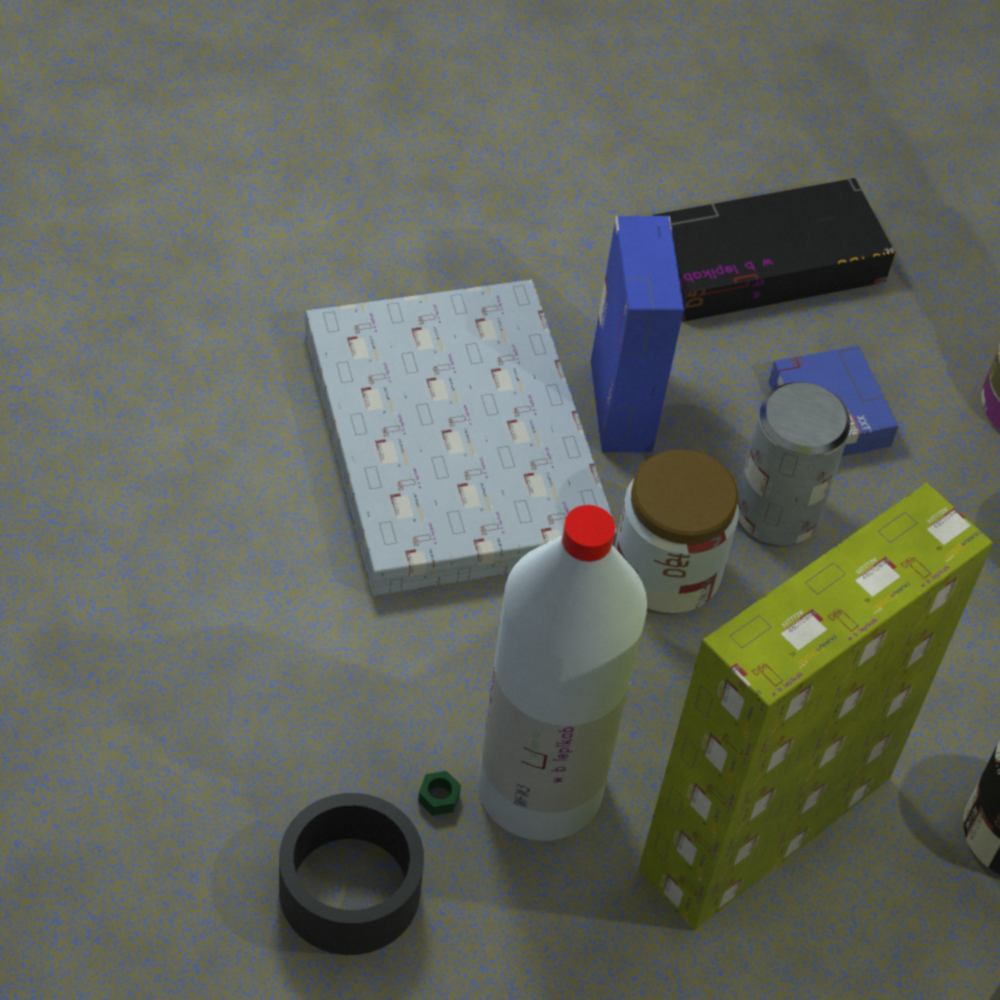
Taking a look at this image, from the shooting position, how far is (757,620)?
1355mm

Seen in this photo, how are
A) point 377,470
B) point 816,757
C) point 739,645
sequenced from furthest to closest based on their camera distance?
point 377,470, point 816,757, point 739,645

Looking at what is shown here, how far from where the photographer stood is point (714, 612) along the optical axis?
1.710 metres

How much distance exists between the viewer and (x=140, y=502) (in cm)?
172.7

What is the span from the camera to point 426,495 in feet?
5.613

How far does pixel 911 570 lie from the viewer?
1.385 metres

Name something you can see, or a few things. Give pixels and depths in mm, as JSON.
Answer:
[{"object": "can", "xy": [792, 462], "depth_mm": 1663}]

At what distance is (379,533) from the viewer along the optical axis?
5.537ft

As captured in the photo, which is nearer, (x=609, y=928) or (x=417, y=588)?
(x=609, y=928)

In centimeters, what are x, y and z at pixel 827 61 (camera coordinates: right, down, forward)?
(29.1, -38.9, 206.5)

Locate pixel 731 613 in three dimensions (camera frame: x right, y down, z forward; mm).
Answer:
(170, 83, 1711)

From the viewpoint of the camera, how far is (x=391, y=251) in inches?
74.50

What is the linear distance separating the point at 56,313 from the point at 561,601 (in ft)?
2.035

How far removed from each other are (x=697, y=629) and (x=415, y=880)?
0.314 metres

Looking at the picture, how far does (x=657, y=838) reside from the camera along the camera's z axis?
1.530 metres

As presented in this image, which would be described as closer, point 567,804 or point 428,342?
point 567,804

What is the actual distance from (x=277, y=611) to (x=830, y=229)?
0.566 meters

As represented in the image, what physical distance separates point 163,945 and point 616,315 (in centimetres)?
55.6
